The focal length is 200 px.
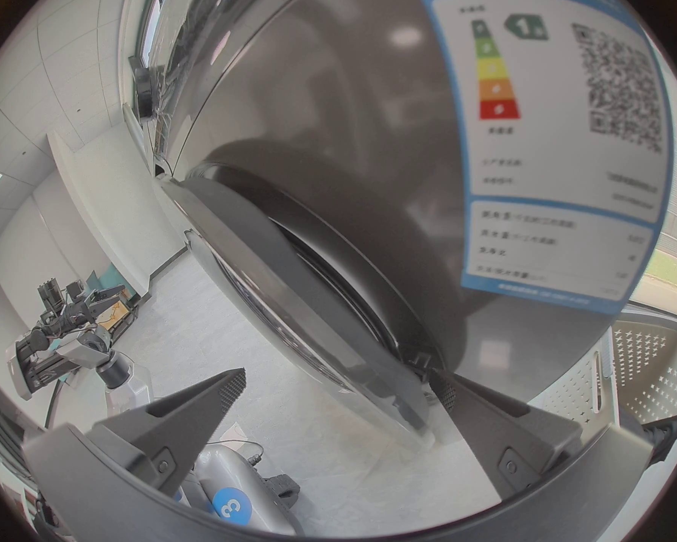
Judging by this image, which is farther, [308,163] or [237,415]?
[237,415]

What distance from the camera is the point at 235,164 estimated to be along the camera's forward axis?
0.105 meters

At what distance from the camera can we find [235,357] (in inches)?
33.26

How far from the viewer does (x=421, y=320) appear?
0.337ft

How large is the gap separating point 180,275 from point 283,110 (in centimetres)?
294.3

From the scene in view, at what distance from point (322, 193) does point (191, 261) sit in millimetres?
3140

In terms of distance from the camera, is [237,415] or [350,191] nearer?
[350,191]

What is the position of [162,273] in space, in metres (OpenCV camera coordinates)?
(-2.973, 0.041, 2.628)

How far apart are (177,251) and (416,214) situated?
4031 millimetres

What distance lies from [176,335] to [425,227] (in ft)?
5.634

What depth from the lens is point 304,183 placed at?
3.33 inches

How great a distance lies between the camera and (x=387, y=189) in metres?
0.064

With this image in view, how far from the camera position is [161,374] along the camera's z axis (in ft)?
2.894

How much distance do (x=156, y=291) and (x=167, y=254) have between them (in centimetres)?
96.8

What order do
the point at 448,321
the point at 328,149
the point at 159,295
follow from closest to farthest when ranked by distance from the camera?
the point at 328,149 < the point at 448,321 < the point at 159,295

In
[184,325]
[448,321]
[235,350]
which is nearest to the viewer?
[448,321]

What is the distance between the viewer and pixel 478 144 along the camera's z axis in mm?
39

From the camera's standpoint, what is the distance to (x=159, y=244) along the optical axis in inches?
102.30

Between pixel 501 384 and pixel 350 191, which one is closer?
pixel 350 191

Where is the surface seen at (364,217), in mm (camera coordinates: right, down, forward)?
(10, -22, 79)

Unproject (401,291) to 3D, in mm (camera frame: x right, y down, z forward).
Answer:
(32, 10, 96)

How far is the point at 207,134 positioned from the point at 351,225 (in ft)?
0.376

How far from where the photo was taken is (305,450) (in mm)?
467
